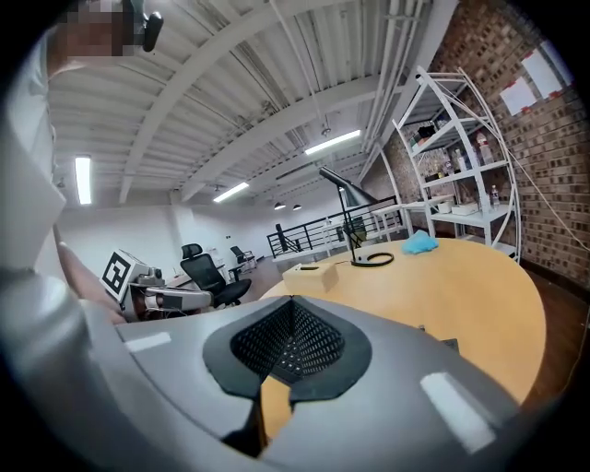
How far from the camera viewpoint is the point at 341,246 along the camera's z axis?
3.75m

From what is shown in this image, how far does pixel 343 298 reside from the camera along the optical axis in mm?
425

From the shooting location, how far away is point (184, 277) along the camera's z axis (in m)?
2.33

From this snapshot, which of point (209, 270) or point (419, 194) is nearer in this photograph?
point (209, 270)

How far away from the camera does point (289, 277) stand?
598mm

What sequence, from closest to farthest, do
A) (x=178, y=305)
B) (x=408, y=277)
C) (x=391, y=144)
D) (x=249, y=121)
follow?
(x=178, y=305), (x=408, y=277), (x=249, y=121), (x=391, y=144)

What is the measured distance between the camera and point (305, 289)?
1.791ft

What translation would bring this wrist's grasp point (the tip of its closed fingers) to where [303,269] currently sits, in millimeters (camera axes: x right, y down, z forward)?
(40, 118, 524)

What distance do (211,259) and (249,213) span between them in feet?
13.72

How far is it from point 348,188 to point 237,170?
3.73 metres

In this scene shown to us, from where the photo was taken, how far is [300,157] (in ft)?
12.14

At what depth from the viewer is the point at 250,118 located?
187.4 centimetres

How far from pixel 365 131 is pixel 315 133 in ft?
4.48

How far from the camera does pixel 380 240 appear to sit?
317.8cm

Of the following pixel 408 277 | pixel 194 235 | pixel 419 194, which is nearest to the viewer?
pixel 408 277

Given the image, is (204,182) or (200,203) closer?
(204,182)

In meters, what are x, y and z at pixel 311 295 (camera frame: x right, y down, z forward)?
(0.056, 0.245, 0.516)

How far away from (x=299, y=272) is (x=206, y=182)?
134.60 inches

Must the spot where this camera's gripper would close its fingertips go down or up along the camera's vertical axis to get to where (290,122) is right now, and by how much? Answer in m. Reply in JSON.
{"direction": "up", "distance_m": 1.814}

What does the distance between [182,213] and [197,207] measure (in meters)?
0.69

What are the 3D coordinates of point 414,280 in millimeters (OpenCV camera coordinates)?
(372, 152, 351)

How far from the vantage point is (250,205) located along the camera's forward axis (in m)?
5.70

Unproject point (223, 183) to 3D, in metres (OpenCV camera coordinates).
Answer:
(-2.261, -1.513, 3.891)

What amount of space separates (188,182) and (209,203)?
1.28m

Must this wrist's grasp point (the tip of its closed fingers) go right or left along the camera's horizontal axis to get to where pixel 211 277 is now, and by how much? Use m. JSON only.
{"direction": "left", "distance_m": 1.116}

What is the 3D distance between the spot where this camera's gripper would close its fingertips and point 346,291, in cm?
42.5

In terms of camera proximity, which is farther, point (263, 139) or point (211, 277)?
point (263, 139)
